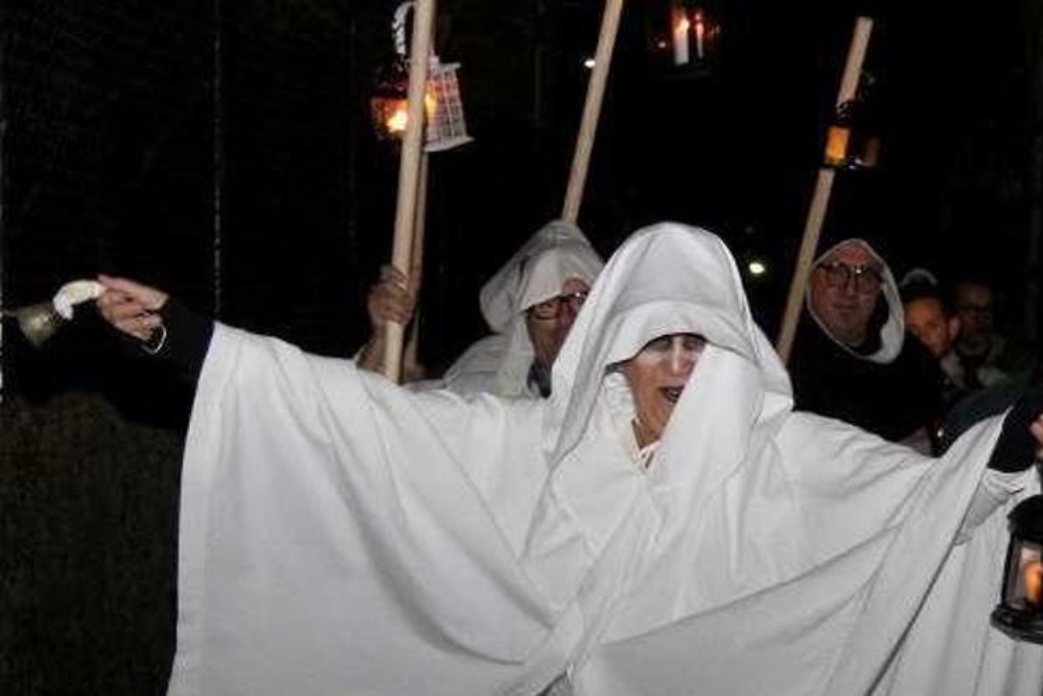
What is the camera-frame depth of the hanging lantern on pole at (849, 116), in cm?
578.1
